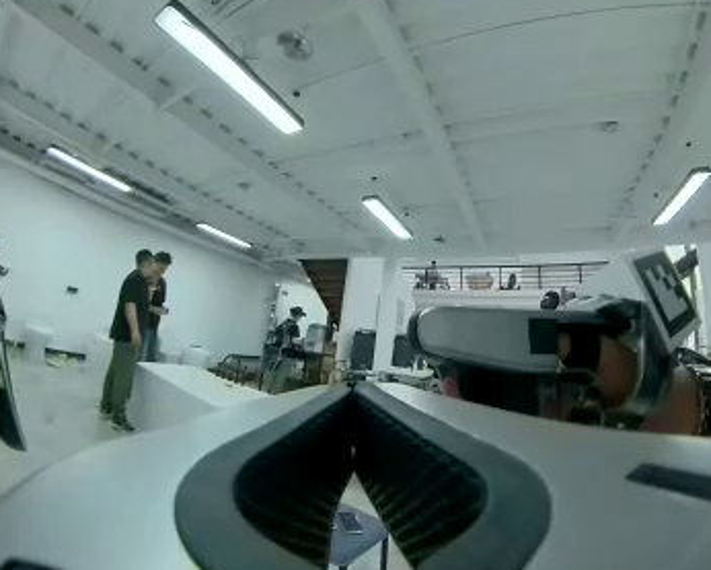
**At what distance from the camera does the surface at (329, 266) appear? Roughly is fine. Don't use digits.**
Five hundred thirty-three centimetres.

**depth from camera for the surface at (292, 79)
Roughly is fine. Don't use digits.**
One hundred eighty-eight centimetres.

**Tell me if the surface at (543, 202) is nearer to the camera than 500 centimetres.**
Yes.

